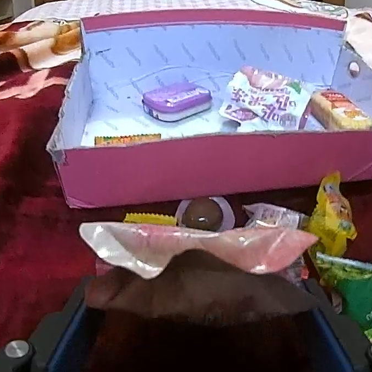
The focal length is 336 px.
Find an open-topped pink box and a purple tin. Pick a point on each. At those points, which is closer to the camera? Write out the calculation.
Open-topped pink box: at (244, 171), depth: about 21.1 cm
Purple tin: at (177, 102), depth: about 28.3 cm
Depths: 21.1 < 28.3
Answer: open-topped pink box
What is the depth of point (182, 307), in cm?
8.6
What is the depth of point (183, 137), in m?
0.189
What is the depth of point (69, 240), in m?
0.191
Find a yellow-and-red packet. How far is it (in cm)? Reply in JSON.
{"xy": [343, 110], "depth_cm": 27.0}
